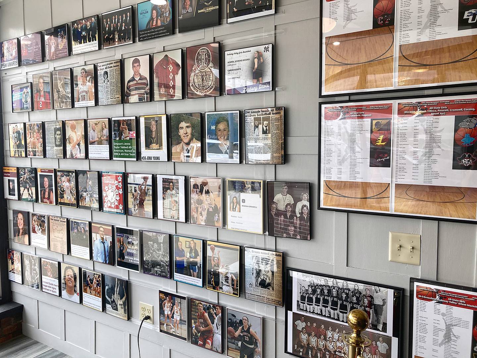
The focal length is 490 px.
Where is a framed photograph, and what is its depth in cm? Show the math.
Pixel: (264, 135)
Edge pixels: (264, 108), (264, 163)
Size in the image = 163 - 108 = 55 px
True size ~ 24.3 cm
Depth = focal length * true size / size in the image = 490 * 24.3 / 55 = 216.5 cm
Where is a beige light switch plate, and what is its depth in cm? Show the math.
Pixel: (405, 248)
Edge pixels: (389, 235), (420, 260)
Size in the image = sqrt((420 - 389)**2 + (260 - 235)**2) = 40 px
True size ~ 15.4 cm
Depth = focal length * true size / size in the image = 490 * 15.4 / 40 = 188.7 cm
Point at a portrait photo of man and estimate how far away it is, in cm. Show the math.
Pixel: (186, 137)
Edge pixels: (185, 113), (187, 162)
Size in the image = sqrt((187 - 185)**2 + (162 - 113)**2) = 49 px
True size ~ 23.7 cm
Depth = focal length * true size / size in the image = 490 * 23.7 / 49 = 237.0 cm
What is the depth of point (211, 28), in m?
2.295
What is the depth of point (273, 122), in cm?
213.7
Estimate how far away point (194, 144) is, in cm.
236.4
